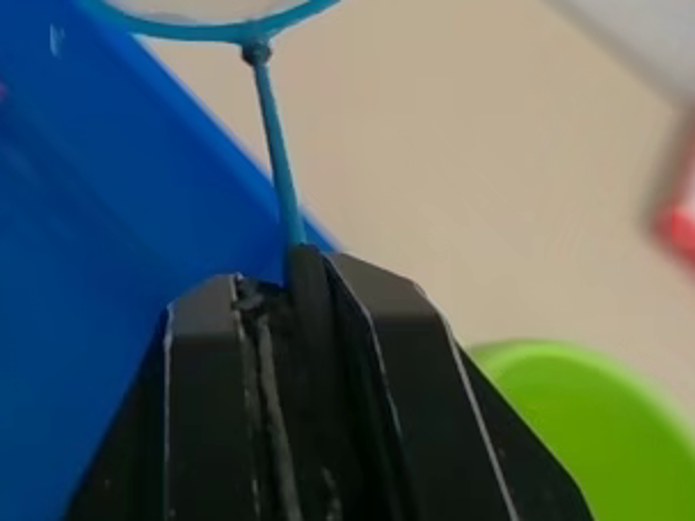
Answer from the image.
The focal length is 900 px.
(1) Range to pixel [218, 165]? Answer in inches. Digits only.
Solution: 11.1
(2) Say how far pixel [218, 165] is from pixel [138, 428]. Answer in inches. Digits only.
Solution: 8.7
(3) the depth at pixel [229, 481]? Answer in inches. Digits only.
Solution: 2.4
(4) As seen in the photo, which lies farther from the camera: pixel [200, 172] or pixel [138, 428]?
Solution: pixel [200, 172]
(5) Let me know the depth of pixel [334, 519]. Answer in inches. Digits only.
Solution: 2.6
(6) Please estimate how far pixel [200, 172] lies from pixel [248, 419]. Answer in inches. Digits only.
Solution: 8.9
